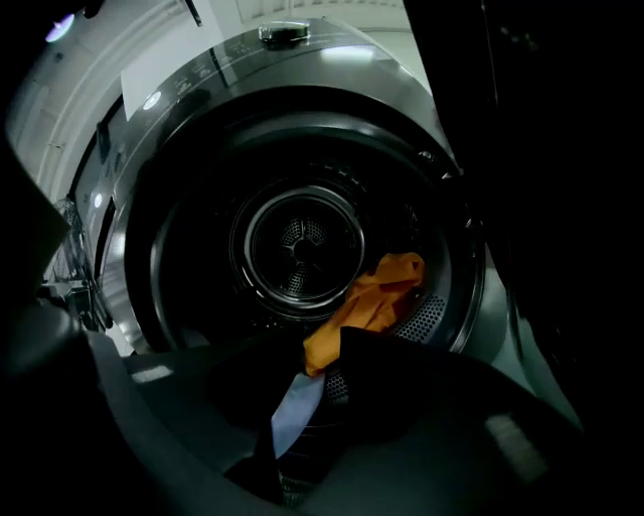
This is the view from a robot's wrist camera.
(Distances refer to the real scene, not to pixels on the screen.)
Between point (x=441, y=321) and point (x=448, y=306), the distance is 1.0 inches.
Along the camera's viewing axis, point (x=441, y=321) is 6.9 inches out.
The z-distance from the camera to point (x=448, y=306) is 6.7 inches.
